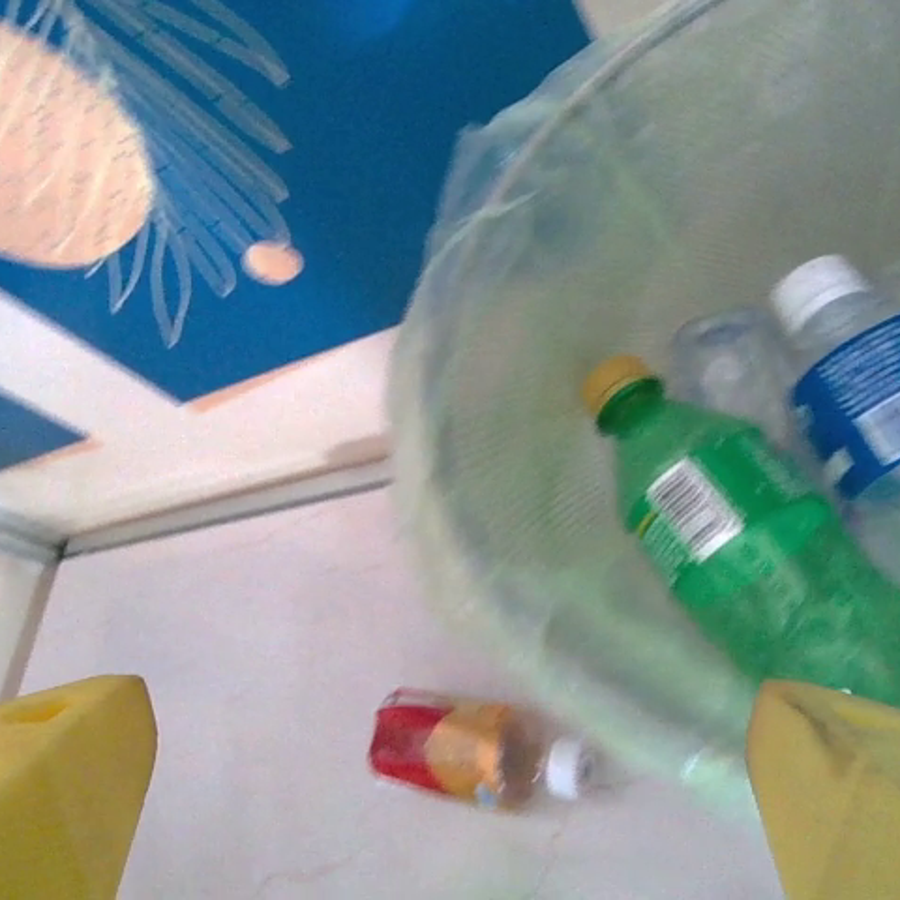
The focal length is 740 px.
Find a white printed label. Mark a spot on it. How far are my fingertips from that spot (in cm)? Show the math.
Where the fingertips would meet: pixel (451, 713), depth ~ 9.4 cm
White printed label: pixel (683, 495), depth ~ 24.7 cm
Ahead = object depth - fingertip depth = 24.7 - 9.4 = 15.3 cm
Right of the fingertips ~ 8.0 cm
Down from the fingertips ~ -1.8 cm
Distance = sqrt(ahead**2 + right**2 + down**2) = sqrt(15.3**2 + 8.0**2 + (-1.8)**2) = 17.4 cm
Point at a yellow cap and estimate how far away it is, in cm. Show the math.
Pixel: (625, 370)
Opposite edges: (584, 399), (642, 360)
Size in the image = sqrt((642 - 584)**2 + (399 - 360)**2) = 70 px
Physical size ~ 2.7 cm
Distance from the camera = focal length * physical size / size in the image = 740 * 2.7 / 70 = 28.5 cm
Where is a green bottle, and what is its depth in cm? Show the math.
Pixel: (758, 557)
Opposite edges: (692, 617), (820, 496)
Size in the image = sqrt((820 - 692)**2 + (617 - 496)**2) = 176 px
Physical size ~ 5.7 cm
Distance from the camera = focal length * physical size / size in the image = 740 * 5.7 / 176 = 24.0 cm
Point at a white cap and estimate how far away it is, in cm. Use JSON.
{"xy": [825, 280], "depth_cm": 27.4}
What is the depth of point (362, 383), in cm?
56.2
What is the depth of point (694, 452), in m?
0.251
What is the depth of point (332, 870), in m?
0.488
